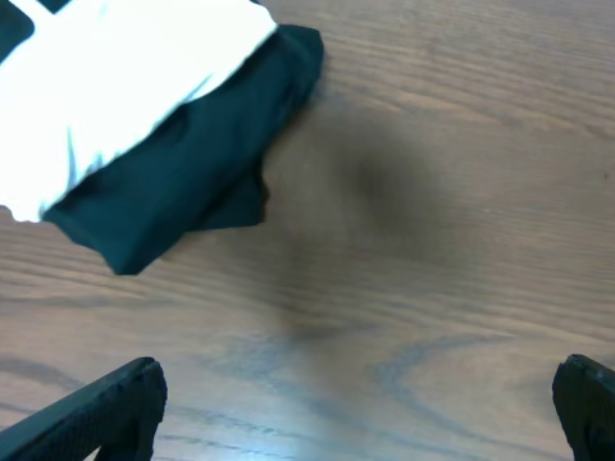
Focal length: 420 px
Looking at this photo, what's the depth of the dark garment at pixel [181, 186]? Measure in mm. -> 241 millimetres.
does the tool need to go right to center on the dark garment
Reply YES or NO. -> NO.
